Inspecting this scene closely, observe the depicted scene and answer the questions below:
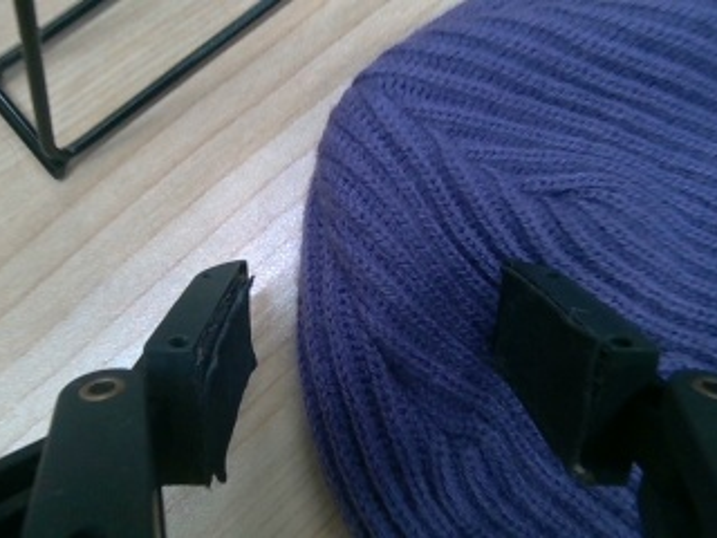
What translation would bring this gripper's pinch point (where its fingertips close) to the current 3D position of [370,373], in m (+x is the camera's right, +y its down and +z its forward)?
(0.001, 0.013, -0.016)

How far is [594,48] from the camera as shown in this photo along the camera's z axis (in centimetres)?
11.8

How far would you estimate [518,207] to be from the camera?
105 millimetres

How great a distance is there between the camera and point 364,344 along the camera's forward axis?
9.8cm

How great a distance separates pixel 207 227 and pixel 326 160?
0.039 metres

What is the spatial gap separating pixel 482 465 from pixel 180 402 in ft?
0.207

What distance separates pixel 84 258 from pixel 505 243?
0.341ft

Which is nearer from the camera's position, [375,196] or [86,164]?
[375,196]

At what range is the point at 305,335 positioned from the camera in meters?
0.101

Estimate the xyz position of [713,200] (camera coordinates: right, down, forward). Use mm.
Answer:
(83, -16, 120)

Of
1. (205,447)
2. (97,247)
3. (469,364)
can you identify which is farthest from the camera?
(97,247)

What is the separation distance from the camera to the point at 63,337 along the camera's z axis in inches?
4.67

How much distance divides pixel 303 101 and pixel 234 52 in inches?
0.98

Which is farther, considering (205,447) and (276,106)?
(276,106)

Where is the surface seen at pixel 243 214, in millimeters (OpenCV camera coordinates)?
(-31, -15, 128)

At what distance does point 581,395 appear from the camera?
0.074m

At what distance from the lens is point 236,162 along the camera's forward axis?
0.130m

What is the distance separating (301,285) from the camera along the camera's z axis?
0.358ft

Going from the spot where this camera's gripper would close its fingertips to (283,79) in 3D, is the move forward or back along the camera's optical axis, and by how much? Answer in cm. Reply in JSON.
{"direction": "forward", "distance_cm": 2.2}

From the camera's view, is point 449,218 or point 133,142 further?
point 133,142

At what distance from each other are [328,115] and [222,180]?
0.034 metres

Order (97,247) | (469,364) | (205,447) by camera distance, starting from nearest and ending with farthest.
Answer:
(205,447), (469,364), (97,247)

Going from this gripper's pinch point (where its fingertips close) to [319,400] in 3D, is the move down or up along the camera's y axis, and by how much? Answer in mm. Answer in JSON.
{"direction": "down", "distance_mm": 19}

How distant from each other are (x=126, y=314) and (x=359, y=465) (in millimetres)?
70

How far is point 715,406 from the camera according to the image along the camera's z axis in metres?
0.065

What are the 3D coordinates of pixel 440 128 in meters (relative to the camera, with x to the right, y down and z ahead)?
(0.018, -0.032, 0.111)

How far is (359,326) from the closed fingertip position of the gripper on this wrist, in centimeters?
1.5
